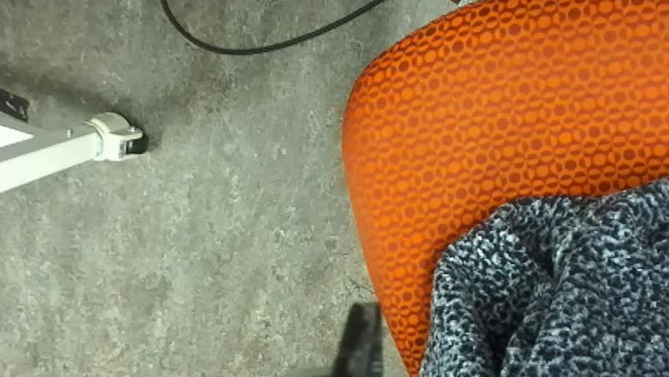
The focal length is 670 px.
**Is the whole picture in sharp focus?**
No, the dark object at the bottom edge is blurry.

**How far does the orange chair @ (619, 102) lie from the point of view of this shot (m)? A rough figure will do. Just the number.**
0.5

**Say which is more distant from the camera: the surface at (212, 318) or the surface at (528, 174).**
surface at (212, 318)

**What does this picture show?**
It looks down at a grey floor with an orange patterned seat and a speckled dark fabric on the right, a white leg with a caster on the left, and a dark cable at the top.

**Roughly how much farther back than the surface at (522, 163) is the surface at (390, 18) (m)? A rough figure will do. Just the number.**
0.7

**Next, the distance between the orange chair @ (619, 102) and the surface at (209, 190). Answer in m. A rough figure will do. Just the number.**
1.1

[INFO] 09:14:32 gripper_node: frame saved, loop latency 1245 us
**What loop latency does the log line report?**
1245 us

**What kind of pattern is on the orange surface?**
It has a repeating pattern of small circles and dots.

